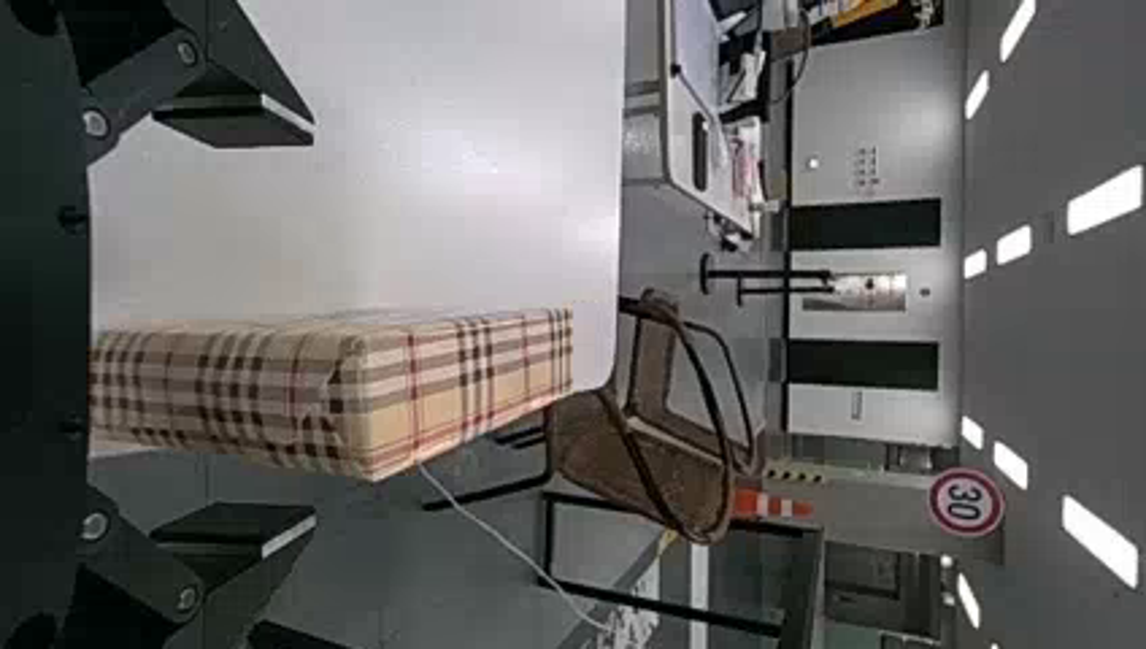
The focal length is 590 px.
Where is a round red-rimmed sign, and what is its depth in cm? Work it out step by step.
Position in the image: (968, 507)
Endpoints: (967, 469), (967, 536)
Apparent size = 536 − 469 = 67 px
Real size ≈ 46.5 cm
Depth = focal length × real size / apparent size = 590 × 46.5 / 67 = 409.5 cm
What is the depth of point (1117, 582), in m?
3.937
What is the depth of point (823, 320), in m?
9.745
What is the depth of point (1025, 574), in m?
5.643
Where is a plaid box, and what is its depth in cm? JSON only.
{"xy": [347, 393], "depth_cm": 11.7}
